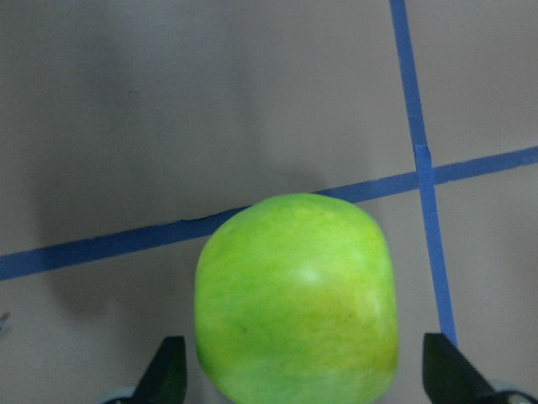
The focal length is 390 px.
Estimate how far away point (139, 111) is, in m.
0.175
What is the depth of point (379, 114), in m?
0.209
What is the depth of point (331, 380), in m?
0.118
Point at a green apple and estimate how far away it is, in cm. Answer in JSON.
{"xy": [296, 316], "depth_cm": 11.5}
